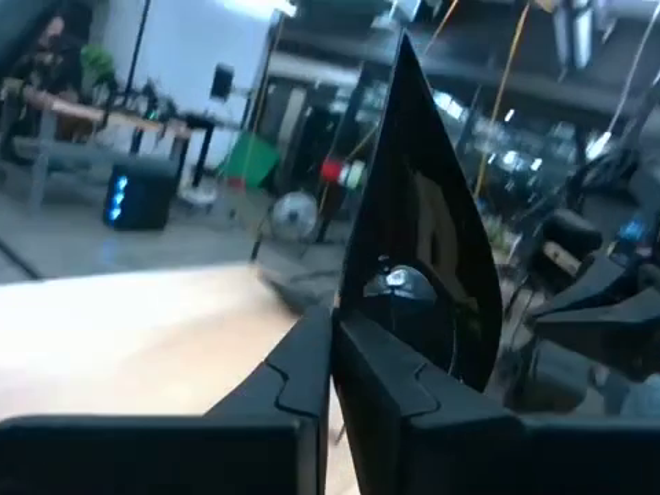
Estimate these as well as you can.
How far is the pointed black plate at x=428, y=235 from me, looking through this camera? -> roughly 12.5 centimeters
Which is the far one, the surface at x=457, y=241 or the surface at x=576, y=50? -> the surface at x=576, y=50
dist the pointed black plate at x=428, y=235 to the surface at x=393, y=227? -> roughly 1.2 centimeters
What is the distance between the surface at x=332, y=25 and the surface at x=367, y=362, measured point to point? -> roughly 512.5 centimeters
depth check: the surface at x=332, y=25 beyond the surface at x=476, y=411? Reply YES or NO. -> YES
